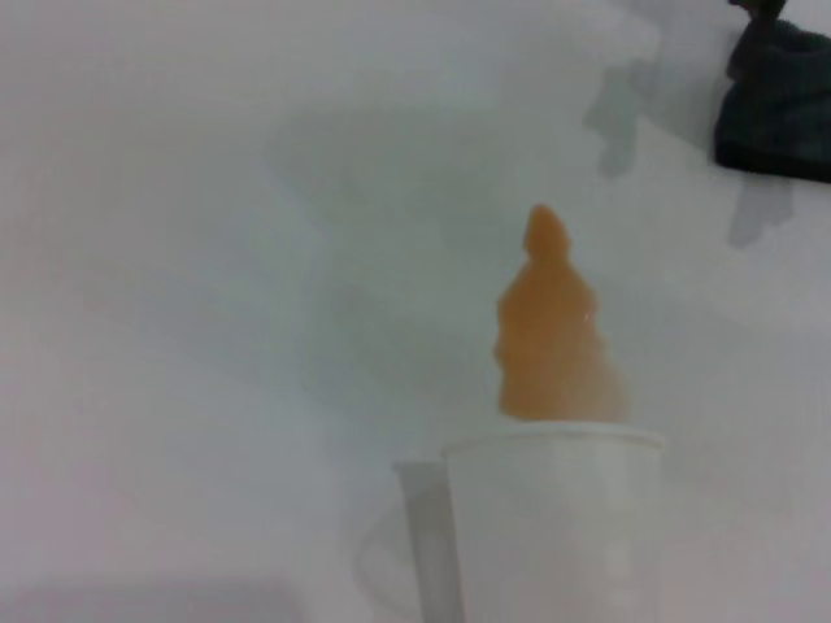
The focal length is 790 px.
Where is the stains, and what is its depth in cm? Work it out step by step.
Position in the image: (551, 325)
Opposite edges: (498, 319), (596, 310)
Size in the image = sqrt((596 - 498)^2 + (319 - 310)^2) = 98 px
Actual size ≈ 4.3 cm
Distance = focal length * actual size / size in the image = 790 * 4.3 / 98 = 34.7 cm
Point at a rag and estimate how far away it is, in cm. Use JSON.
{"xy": [778, 105], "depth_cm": 38.1}
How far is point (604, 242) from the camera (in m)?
0.35
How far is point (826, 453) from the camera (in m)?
0.32
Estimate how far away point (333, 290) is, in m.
0.33
